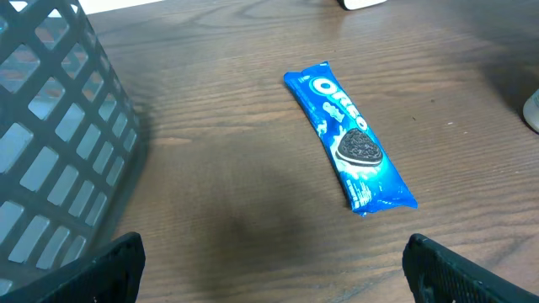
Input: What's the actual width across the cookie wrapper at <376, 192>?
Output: Maybe 0.048 m.
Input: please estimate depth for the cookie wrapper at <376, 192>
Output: 0.241 m.
